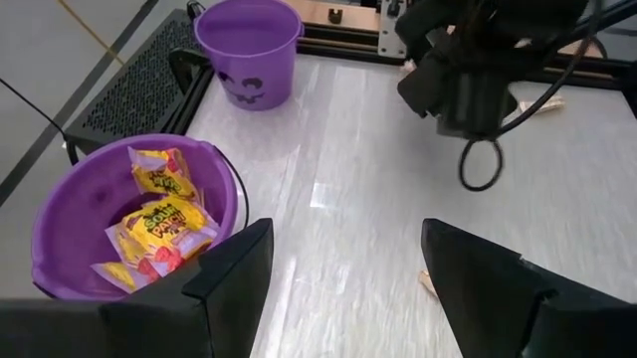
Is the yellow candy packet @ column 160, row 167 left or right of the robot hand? left
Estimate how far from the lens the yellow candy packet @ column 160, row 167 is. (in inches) 12.5
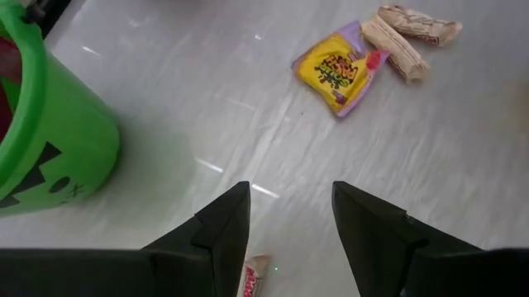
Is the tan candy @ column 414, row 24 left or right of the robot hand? right
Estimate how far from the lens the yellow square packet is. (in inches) 10.5
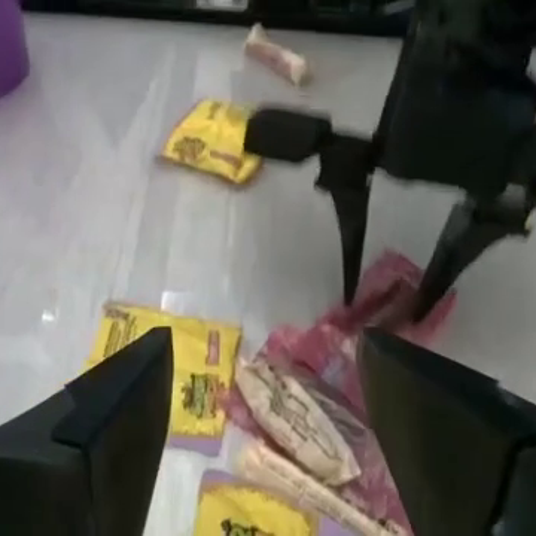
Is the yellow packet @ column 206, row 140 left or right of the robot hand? left
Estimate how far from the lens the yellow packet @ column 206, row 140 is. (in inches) 14.2
